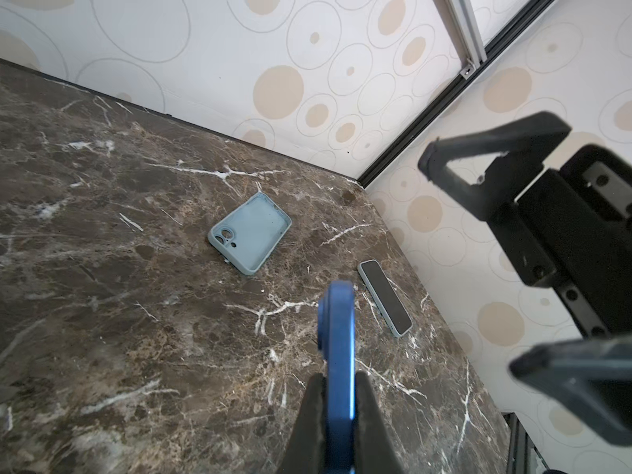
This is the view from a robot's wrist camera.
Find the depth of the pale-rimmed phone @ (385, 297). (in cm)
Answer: As far as I can tell, the pale-rimmed phone @ (385, 297) is 51.9 centimetres from the camera.
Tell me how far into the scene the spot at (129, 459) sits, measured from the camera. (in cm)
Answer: The depth of the spot at (129, 459) is 19.5 centimetres.
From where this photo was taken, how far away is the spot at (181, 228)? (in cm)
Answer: Looking through the camera, the spot at (181, 228) is about 32.8 centimetres away.
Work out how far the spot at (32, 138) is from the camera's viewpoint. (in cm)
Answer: The range from the camera to the spot at (32, 138) is 28.0 centimetres.
